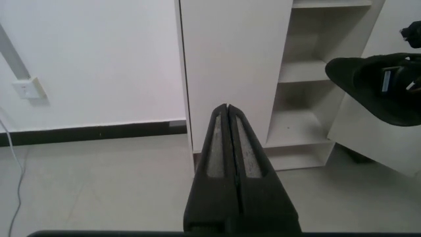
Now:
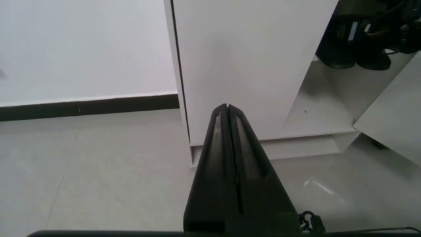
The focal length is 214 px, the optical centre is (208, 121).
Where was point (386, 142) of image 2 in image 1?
[353, 148]
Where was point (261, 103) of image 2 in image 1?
[247, 113]
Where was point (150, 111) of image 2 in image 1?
[160, 135]
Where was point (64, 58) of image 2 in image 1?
[97, 90]
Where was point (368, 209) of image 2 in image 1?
[350, 210]
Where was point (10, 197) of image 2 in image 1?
[38, 203]
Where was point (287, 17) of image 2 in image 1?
[257, 50]
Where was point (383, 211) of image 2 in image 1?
[364, 212]
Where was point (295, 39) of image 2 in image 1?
[264, 64]
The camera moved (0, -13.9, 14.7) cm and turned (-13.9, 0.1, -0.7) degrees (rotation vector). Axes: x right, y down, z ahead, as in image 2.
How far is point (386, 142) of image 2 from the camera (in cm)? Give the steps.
In image 1: (353, 148)
Lens distortion: too large to triangulate
Depth by eye ≈ 59.2 cm
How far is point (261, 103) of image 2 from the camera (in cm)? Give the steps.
In image 1: (247, 113)
Lens distortion: small
With the camera's turn undone = (247, 113) rotated by (13.9, -0.1, 0.7) degrees = (249, 60)
Shift in y = 60 − 103 = -43 px
Pixels from centre = 60 − 121 = -61 px
Depth = (focal length × move down − pixels from centre × move ahead) ÷ shift = (214 × (-13.9) − (-61) × 14.7) ÷ (-43) = (-2974.6 − (-896.7)) ÷ (-43) = -2077.9 ÷ (-43) = 48.3 cm
